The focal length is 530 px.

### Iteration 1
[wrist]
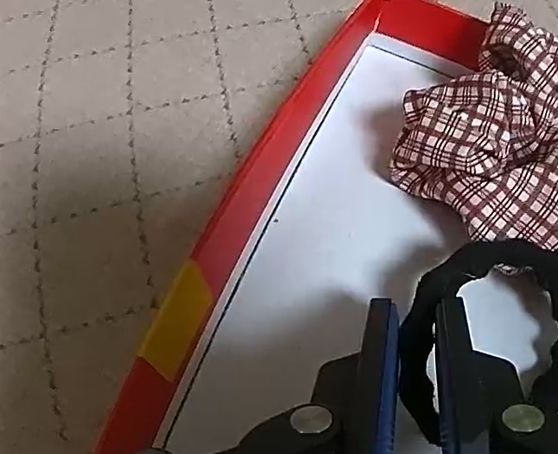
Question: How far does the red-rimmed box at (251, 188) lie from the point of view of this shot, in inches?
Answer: 5.3 in


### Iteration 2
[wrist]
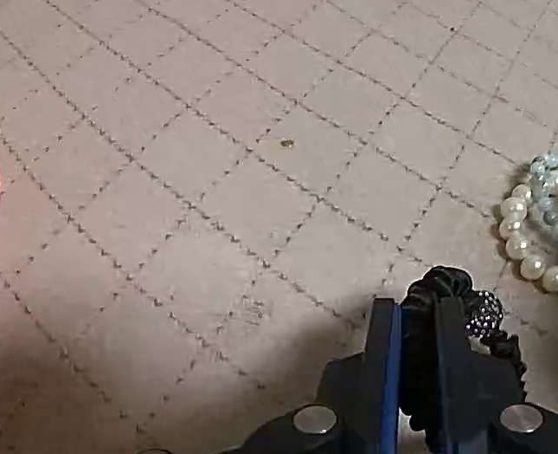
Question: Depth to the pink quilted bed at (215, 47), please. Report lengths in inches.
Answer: 9.5 in

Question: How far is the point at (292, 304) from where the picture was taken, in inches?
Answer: 6.6 in

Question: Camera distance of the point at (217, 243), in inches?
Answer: 7.1 in

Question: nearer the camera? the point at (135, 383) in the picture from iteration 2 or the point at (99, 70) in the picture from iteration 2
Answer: the point at (135, 383) in the picture from iteration 2

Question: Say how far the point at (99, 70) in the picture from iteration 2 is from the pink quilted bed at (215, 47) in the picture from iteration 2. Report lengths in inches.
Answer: 2.2 in


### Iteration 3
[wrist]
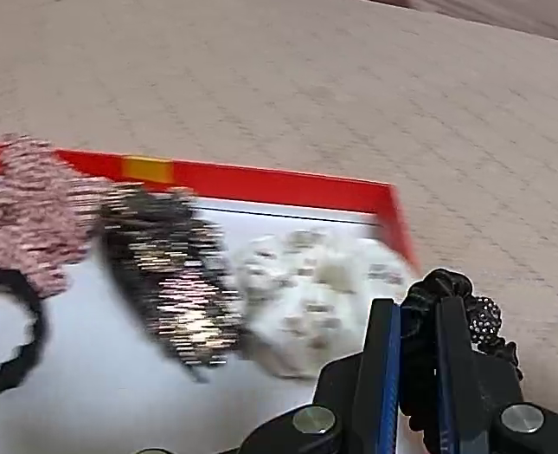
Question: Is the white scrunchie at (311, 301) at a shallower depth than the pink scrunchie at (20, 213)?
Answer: yes

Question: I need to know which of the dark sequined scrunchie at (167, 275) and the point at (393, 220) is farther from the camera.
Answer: the point at (393, 220)

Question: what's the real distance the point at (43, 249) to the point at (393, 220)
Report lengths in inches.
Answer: 6.9 in

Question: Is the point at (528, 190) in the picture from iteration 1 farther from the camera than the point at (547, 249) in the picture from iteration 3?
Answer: no

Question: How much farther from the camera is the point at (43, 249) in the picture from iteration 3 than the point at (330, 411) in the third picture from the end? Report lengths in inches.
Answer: 5.9 in

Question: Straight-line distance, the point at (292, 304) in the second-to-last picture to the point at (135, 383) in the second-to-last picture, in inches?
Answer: 2.2 in

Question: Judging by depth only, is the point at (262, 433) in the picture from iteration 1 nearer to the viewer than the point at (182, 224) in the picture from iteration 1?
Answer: yes

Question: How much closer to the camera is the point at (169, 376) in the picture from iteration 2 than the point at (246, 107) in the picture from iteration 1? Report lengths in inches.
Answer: 1.1 in

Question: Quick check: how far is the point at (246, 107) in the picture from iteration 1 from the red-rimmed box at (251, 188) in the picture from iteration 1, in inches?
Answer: 2.2 in

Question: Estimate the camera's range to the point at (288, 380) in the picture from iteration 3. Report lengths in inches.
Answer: 8.6 in

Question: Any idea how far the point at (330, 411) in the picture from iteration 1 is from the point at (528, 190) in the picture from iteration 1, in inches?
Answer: 3.3 in

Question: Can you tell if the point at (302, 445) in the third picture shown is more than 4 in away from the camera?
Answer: no

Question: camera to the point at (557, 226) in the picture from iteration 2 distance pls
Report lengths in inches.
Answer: 7.0 in

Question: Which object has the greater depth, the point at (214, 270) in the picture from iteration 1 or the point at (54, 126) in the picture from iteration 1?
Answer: the point at (54, 126) in the picture from iteration 1

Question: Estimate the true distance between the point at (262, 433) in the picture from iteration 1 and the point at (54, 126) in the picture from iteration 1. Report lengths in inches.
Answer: 5.3 in

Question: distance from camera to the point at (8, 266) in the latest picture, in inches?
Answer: 8.7 in

